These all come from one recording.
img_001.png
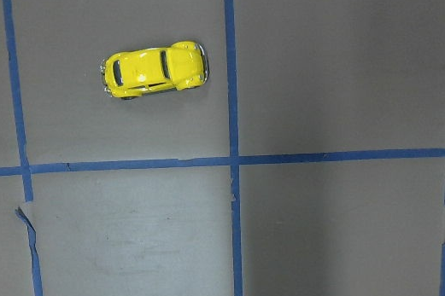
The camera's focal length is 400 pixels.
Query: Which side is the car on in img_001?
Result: Left.
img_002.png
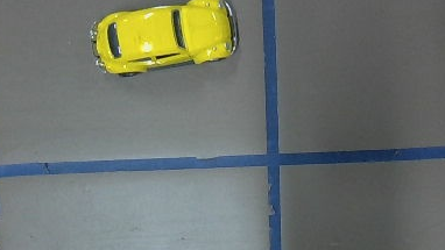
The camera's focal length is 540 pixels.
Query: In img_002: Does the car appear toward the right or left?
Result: Left.
